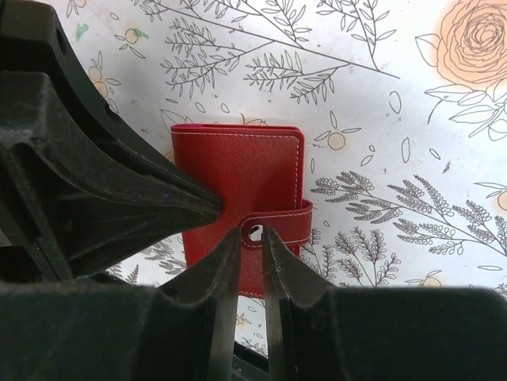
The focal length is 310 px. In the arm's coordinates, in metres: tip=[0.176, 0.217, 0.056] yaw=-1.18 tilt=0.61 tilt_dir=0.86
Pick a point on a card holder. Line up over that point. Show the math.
Card holder: pixel (250, 166)
Going straight down, the gripper lands at: (257, 226)
Offset right in the picture ≈ -0.009 m
Offset up in the picture ≈ 0.026 m
Picture right, in the arm's axes = (cos(yaw), sin(yaw)) = (cos(-1.18), sin(-1.18)) = (0.381, -0.925)
Picture up, in the arm's axes = (-sin(yaw), cos(yaw)) = (0.925, 0.381)
Move = offset right · picture right + offset up · picture up = -0.009 · (0.381, -0.925) + 0.026 · (0.925, 0.381) = (0.021, 0.018) m
New position = tip + move = (0.176, 0.217) + (0.021, 0.018) = (0.197, 0.235) m
Distance to move = √(0.021² + 0.018²) = 0.028 m
Already lined up (within 0.02 m)? 0.028 ≥ 0.02, so no
